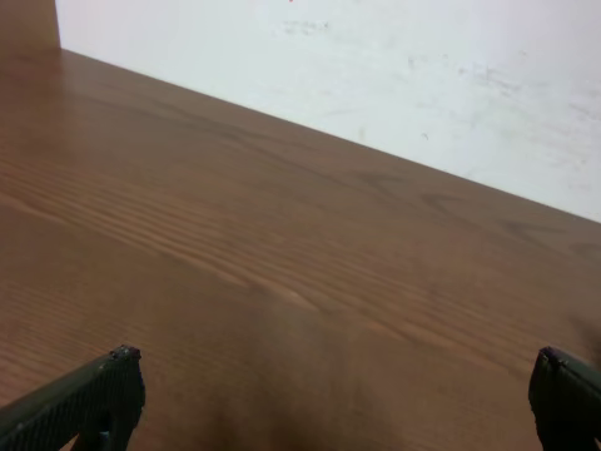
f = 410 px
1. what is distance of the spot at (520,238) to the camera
48.7 cm
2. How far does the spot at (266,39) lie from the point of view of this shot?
57.3 cm
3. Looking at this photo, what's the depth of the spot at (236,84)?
62.2 cm
